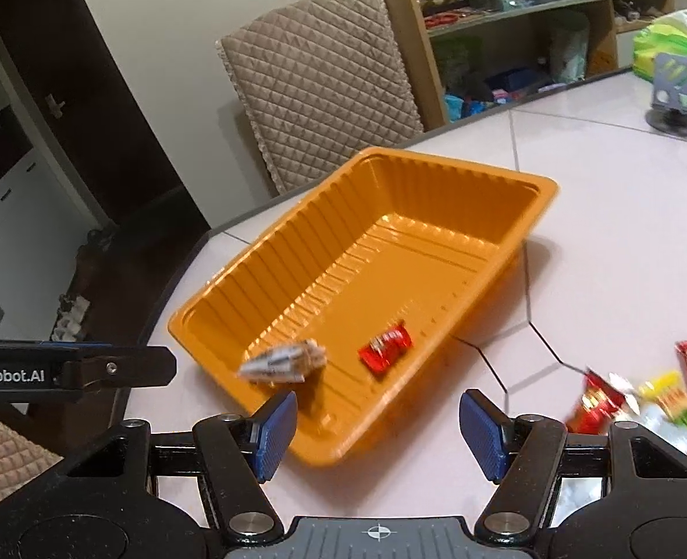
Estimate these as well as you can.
Prompt: The spot at (236,292): less than 20 centimetres from camera?
Response: No.

Prompt: Please tell me the depth of the spot at (38,158) as seen from the camera.
Response: 229.8 centimetres.

Prompt: The spot at (317,169) farther than the spot at (467,168) by?
Response: 80.0 centimetres.

Prompt: Taking the spot at (333,455) as the closer one, how much farther is the spot at (24,215)?
Response: 183.2 centimetres.

Prompt: Compute the depth of the spot at (93,197) in camera coordinates.
Response: 274.0 centimetres.

Prompt: how far between the spot at (333,455) and the spot at (38,158)
Response: 305.9 centimetres.

